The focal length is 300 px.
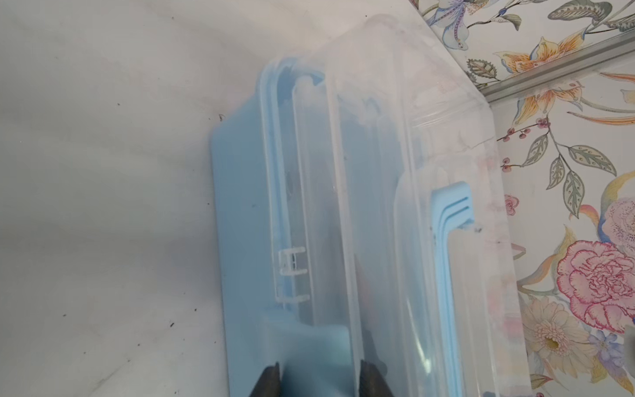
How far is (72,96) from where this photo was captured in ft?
0.470

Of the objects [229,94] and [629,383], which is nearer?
[229,94]

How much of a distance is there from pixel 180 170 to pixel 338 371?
13.9 cm

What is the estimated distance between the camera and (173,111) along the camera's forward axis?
0.575 feet

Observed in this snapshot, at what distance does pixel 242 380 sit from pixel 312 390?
3.89 inches

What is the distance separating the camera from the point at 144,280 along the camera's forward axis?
151mm

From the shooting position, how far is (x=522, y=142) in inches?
26.72

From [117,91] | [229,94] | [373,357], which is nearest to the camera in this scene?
[373,357]

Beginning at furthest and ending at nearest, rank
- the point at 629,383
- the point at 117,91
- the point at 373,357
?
1. the point at 629,383
2. the point at 117,91
3. the point at 373,357

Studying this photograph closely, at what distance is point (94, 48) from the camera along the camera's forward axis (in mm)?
153

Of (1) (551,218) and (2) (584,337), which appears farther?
(1) (551,218)

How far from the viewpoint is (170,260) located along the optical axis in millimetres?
162

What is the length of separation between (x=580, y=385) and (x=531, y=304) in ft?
0.492

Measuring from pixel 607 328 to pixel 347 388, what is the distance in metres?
0.714

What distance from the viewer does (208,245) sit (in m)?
0.178

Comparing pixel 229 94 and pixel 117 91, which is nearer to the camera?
pixel 117 91

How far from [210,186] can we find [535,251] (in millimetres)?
703

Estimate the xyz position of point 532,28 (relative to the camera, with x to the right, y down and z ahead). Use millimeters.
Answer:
(401, -293, 559)

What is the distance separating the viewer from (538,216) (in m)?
0.631

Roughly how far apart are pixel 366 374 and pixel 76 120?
0.535 ft

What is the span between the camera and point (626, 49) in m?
0.566

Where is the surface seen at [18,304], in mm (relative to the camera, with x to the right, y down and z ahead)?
(-121, 40, 119)

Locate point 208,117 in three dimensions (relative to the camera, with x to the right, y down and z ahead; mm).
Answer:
(-69, -47, 190)
